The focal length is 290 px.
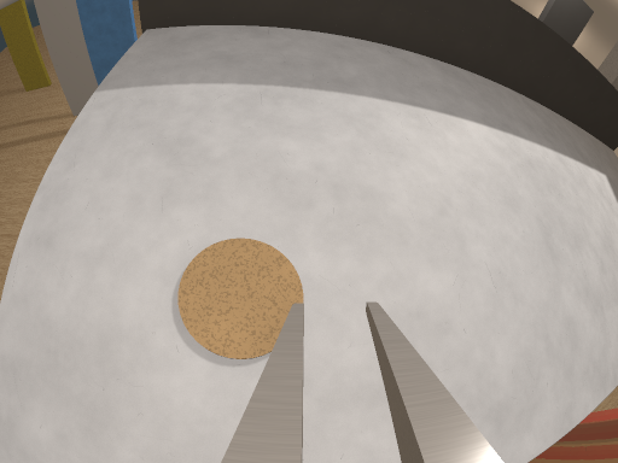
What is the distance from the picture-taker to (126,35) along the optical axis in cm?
97.8

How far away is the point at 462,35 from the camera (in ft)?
1.535

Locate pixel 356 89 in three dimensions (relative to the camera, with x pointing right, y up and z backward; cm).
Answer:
(6.9, 20.7, -38.1)

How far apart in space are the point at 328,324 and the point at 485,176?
0.302 meters

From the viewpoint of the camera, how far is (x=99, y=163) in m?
0.245

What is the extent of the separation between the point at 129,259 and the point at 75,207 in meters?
0.093

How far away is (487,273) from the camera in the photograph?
0.262 metres

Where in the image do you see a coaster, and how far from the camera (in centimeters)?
(238, 297), 20.6 centimeters

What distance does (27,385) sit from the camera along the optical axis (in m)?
0.130

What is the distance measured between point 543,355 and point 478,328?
11.0 centimetres

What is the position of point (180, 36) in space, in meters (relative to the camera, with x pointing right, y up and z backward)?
(-0.234, 0.356, -0.405)

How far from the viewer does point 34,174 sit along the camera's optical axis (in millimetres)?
1173

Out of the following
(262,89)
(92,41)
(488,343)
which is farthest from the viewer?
(92,41)

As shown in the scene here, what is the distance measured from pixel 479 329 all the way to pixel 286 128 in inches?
11.51

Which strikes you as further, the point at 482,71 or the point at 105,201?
the point at 482,71

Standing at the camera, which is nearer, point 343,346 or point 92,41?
point 343,346

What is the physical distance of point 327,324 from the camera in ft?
0.693

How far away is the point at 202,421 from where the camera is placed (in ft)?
0.522
